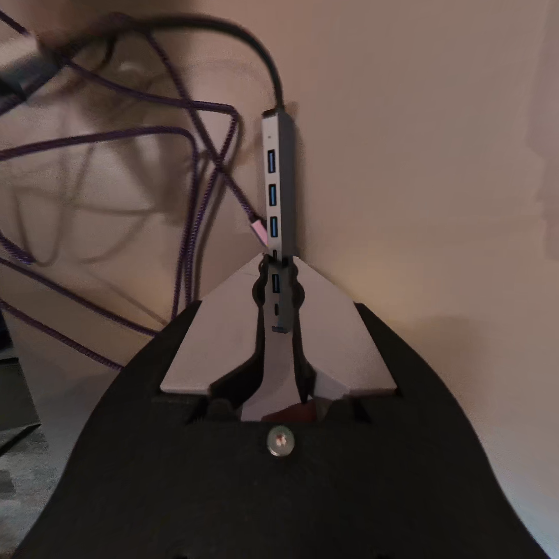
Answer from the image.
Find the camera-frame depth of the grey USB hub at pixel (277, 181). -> Approx. 14.3cm.
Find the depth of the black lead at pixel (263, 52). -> Approx. 14.6cm.
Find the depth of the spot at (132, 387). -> Approx. 6.4cm.
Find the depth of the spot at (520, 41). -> Approx. 13.8cm.
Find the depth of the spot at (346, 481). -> Approx. 4.4cm.
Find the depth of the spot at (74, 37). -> Approx. 15.3cm.
